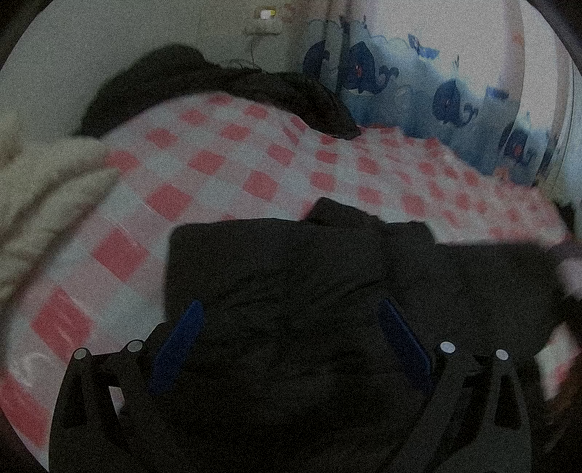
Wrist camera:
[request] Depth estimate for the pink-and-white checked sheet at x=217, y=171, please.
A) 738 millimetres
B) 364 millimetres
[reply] B) 364 millimetres
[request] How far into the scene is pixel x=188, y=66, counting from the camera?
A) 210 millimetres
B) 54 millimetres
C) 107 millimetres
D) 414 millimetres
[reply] D) 414 millimetres
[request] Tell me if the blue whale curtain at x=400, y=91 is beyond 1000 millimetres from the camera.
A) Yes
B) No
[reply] B) No
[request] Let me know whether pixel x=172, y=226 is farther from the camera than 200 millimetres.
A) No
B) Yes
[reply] B) Yes
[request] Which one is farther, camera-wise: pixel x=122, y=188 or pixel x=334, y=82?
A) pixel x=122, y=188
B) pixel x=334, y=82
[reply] B) pixel x=334, y=82
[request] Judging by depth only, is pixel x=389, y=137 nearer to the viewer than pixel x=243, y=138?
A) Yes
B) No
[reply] B) No
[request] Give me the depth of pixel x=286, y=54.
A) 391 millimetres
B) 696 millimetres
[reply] B) 696 millimetres
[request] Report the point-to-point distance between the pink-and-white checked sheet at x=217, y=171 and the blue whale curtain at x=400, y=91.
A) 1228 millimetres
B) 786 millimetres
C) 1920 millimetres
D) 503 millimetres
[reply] B) 786 millimetres
